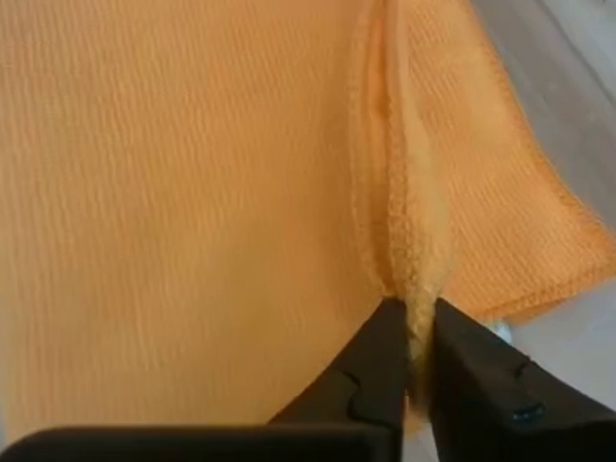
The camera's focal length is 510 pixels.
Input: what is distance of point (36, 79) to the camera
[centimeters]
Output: 15 centimeters
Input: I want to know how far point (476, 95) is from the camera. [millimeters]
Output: 160 millimeters
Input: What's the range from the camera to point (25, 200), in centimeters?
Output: 14 centimeters
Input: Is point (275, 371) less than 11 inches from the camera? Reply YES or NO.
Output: YES
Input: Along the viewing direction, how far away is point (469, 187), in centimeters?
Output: 15 centimeters
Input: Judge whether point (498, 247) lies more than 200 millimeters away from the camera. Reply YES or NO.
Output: NO
